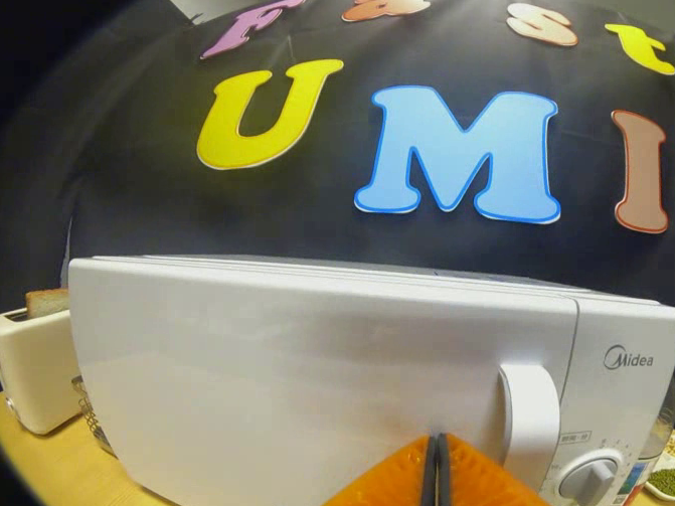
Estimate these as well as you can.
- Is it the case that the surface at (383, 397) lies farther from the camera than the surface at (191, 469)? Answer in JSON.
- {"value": false}
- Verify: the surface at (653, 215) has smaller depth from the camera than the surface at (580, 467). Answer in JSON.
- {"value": false}
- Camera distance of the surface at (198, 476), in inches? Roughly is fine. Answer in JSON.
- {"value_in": 6}
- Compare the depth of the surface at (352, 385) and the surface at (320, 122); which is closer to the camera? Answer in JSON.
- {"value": "surface at (352, 385)"}
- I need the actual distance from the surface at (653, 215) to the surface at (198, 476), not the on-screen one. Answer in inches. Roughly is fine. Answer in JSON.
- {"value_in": 29}
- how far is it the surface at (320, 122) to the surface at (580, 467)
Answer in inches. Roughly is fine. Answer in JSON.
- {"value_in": 26}
